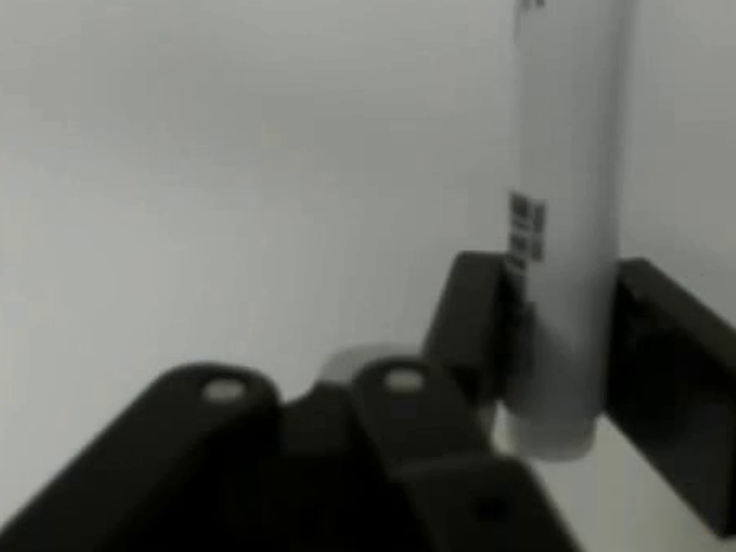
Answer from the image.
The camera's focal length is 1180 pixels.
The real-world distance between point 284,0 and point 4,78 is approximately 72 mm.
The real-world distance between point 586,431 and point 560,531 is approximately 71 mm.
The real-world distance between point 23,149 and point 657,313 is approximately 183 mm.
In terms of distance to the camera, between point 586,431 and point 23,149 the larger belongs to point 23,149.
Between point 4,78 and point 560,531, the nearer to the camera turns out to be point 560,531.
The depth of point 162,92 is 271 mm.
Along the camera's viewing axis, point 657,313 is 148 mm out.
